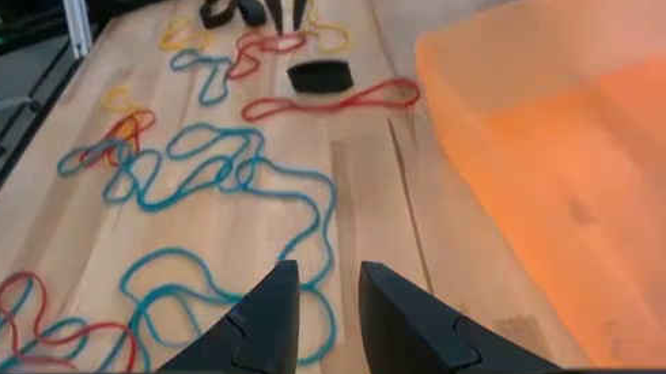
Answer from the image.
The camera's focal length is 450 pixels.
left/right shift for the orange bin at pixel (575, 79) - Right by 7 inches
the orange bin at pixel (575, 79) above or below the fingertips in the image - Above
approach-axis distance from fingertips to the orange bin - 8 inches
